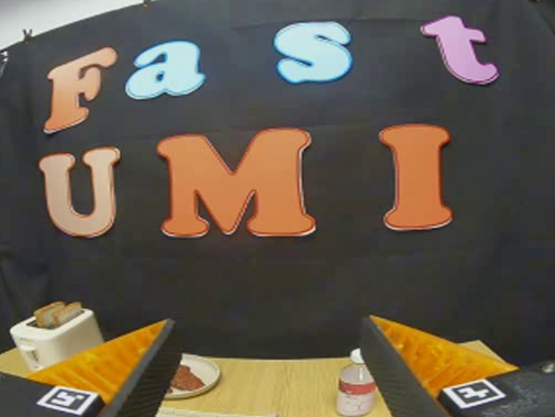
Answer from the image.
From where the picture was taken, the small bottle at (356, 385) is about 44.0 cm away.
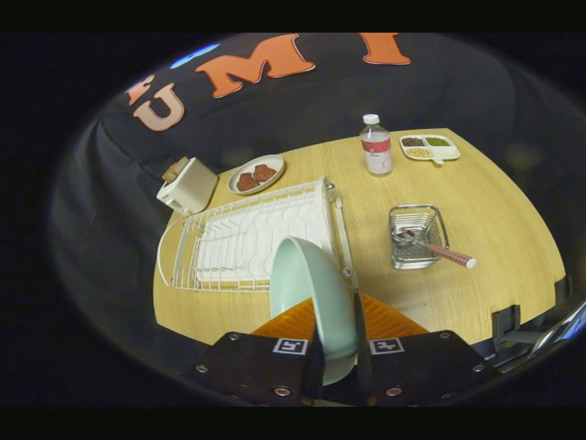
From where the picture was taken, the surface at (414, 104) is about 46.5 cm away.
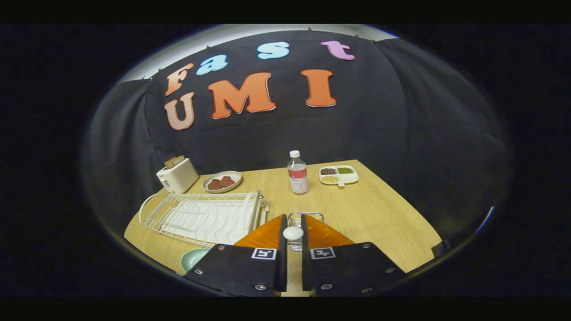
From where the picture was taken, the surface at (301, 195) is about 50.3 cm away.
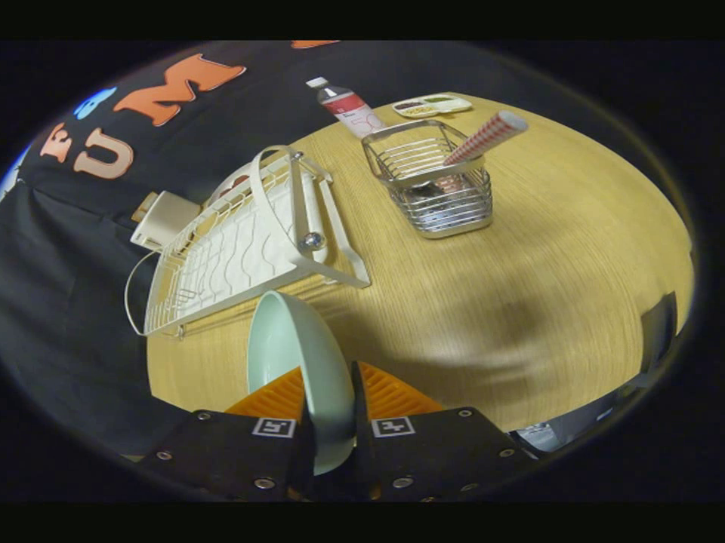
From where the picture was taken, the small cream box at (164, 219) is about 46.4 cm away.
